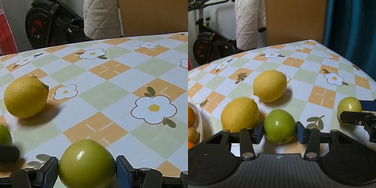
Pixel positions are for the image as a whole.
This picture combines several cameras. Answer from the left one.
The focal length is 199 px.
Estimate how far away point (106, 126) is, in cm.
23.4
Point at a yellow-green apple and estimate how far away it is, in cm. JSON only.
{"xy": [87, 167], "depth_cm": 12.9}
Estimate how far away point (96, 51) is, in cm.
41.9
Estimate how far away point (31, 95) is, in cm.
24.7
